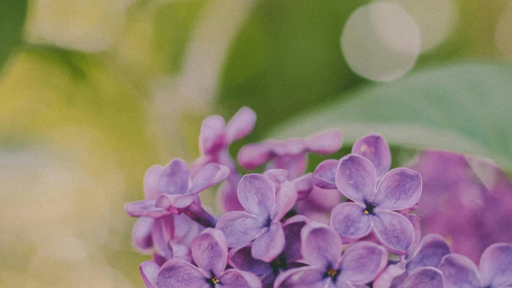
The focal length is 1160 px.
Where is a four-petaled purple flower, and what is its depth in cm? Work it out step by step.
Position in the image: (372, 194)
Edge pixels: (352, 149), (400, 252)
Size in the image = √((400 - 352)² + (252 - 149)²) = 114 px
Physical size ≈ 1.8 cm
Depth = focal length · physical size / size in the image = 1160 · 1.8 / 114 = 18.3 cm
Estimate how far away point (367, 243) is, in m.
0.19
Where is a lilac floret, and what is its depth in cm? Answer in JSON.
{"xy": [331, 276], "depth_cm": 18.3}
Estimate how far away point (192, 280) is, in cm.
18.5
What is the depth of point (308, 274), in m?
0.18
